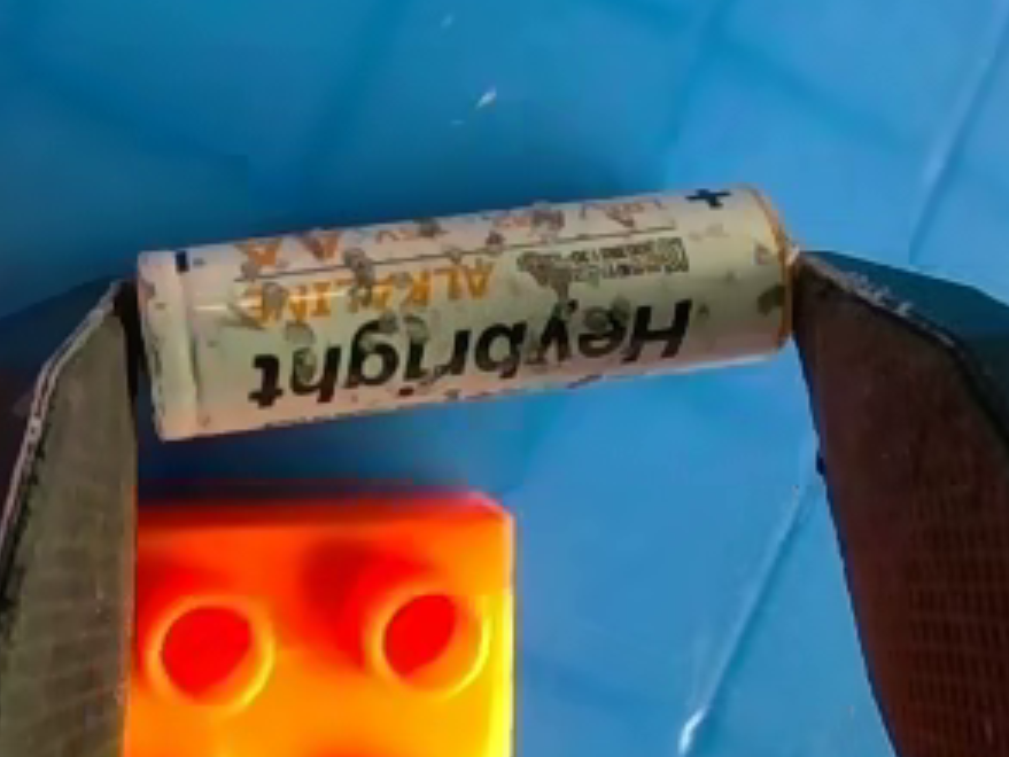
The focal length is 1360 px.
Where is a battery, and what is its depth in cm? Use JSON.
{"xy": [456, 304], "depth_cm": 10.2}
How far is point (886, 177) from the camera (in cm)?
12.1
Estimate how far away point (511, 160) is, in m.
0.11
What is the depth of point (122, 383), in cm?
10.1
